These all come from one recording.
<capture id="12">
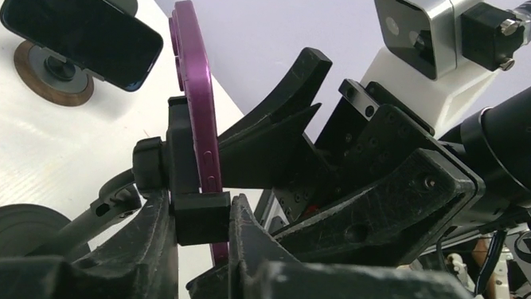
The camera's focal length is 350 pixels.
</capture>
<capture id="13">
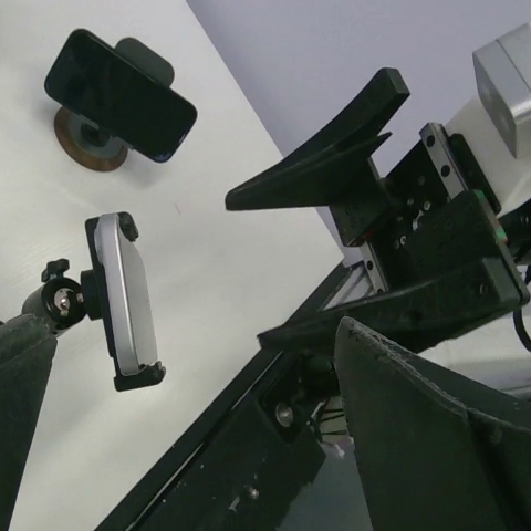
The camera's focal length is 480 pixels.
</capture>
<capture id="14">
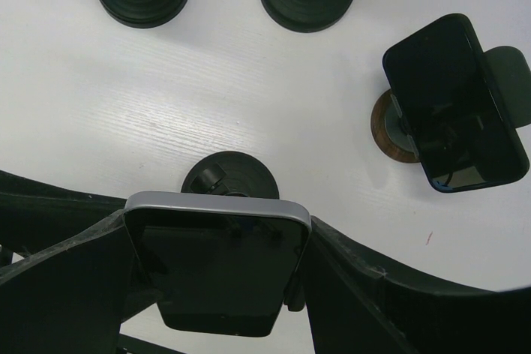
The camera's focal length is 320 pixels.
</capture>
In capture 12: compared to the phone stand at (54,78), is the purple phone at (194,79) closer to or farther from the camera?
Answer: closer
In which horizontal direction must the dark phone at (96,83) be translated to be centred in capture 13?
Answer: right
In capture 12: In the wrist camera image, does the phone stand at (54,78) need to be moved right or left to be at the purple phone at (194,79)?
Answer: right
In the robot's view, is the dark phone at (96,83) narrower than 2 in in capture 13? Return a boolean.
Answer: false
